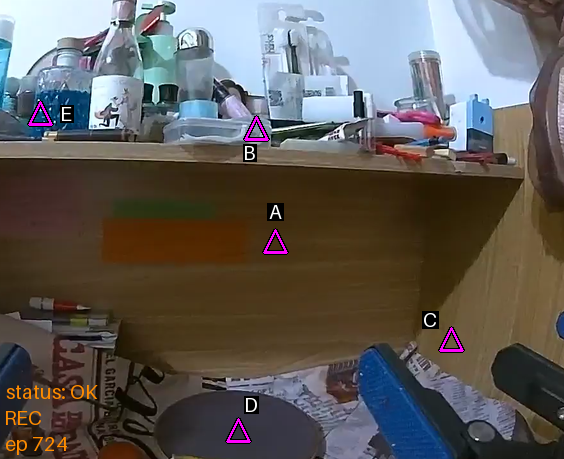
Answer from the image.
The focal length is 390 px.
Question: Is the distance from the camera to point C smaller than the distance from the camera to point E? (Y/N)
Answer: N.

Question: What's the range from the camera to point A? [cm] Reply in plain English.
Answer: The camera sees point A at a depth of 57.1 centimetres.

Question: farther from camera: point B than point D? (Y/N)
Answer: N.

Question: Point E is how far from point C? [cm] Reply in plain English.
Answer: Point E lies at a distance from point C of about 62.6 centimetres.

